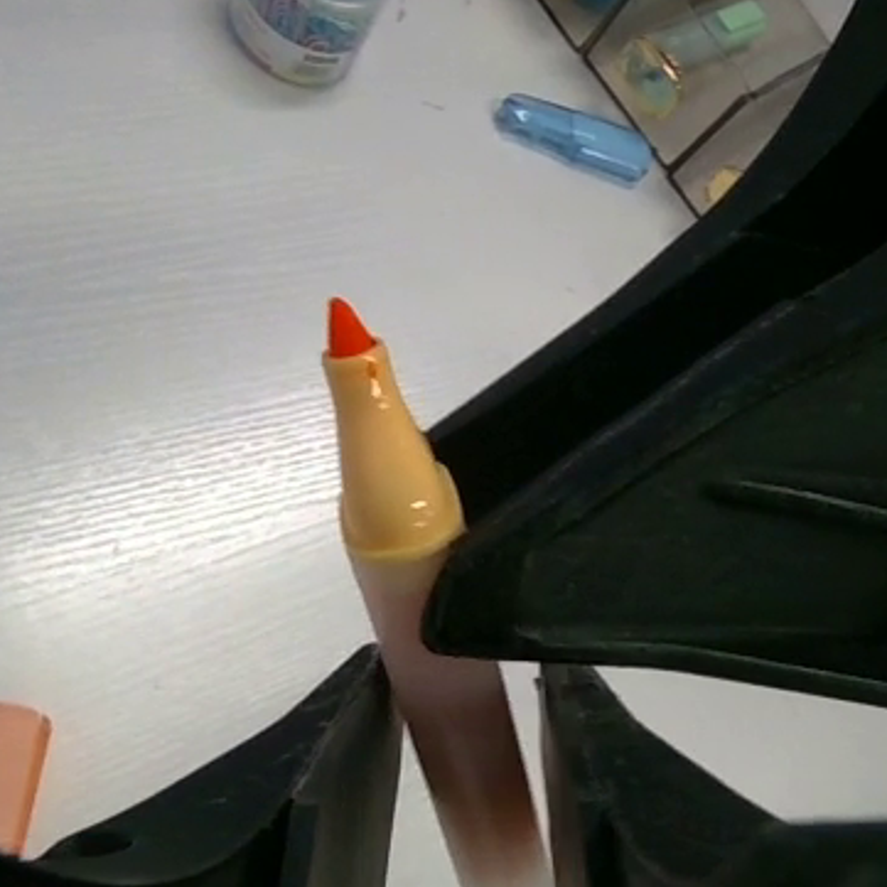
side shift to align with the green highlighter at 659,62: 85 millimeters right
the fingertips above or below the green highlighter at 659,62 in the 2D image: below
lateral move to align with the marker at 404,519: 6 millimeters left
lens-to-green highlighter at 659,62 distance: 482 millimeters
